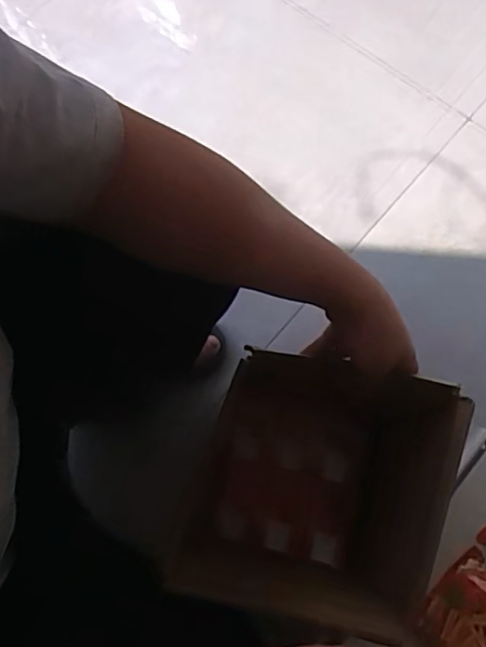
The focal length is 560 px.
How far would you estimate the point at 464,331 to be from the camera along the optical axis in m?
0.93

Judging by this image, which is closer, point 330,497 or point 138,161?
point 138,161

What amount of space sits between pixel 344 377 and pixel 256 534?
311mm

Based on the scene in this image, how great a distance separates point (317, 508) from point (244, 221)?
0.47 m

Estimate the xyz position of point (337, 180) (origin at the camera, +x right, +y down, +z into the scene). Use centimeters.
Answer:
(17.0, -25.5, 100.3)

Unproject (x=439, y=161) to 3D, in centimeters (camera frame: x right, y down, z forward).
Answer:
(36.0, -29.6, 101.3)

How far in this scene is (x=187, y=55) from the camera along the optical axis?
114.0 centimetres

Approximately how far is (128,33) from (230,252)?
921mm

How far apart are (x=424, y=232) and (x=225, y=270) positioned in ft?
2.06

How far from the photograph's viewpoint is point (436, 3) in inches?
44.78

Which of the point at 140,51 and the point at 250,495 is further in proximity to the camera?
the point at 140,51

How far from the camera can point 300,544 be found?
30.04 inches

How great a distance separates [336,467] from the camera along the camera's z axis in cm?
77.1

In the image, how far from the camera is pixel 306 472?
78.5 centimetres

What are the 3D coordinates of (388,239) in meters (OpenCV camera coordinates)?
(0.260, -0.149, 0.993)

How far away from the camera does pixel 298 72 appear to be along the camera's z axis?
3.502 ft

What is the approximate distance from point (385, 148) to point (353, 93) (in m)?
0.13

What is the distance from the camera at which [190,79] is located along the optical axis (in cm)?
111.9

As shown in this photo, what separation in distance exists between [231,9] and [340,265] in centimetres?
90.2

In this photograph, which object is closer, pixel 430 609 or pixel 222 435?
pixel 430 609

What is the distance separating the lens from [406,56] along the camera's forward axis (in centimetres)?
109.3

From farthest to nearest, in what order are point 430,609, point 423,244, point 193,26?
1. point 193,26
2. point 423,244
3. point 430,609

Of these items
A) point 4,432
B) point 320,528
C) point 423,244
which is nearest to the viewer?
point 4,432
